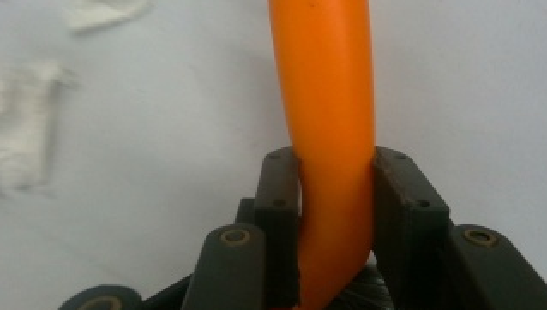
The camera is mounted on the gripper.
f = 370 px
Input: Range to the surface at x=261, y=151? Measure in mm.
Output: About 148 mm
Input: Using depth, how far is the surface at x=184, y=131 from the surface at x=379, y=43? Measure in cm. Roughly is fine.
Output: About 9 cm
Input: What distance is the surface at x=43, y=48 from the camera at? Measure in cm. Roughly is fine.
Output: About 16 cm
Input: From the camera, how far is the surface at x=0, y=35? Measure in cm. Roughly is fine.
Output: About 17 cm
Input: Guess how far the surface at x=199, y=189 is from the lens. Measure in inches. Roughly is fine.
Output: About 6 in
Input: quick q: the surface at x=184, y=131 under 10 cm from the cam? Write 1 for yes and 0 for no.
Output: 0
